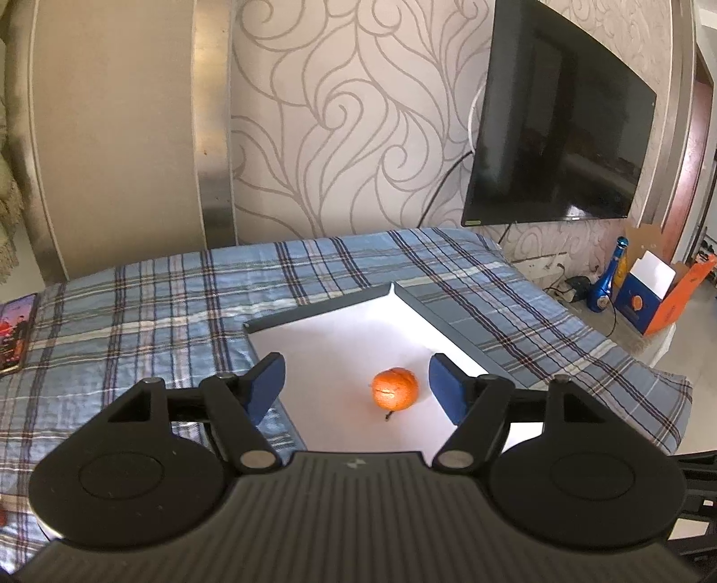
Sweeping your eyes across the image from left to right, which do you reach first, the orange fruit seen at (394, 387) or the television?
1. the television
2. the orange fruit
2
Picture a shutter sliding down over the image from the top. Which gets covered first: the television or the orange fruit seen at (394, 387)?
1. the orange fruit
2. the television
2
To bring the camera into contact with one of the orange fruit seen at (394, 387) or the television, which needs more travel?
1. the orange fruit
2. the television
2
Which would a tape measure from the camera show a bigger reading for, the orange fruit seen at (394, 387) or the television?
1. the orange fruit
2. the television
2
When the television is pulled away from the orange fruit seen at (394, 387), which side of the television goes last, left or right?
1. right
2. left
2
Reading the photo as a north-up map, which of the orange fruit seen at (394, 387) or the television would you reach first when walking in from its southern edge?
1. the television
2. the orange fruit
2
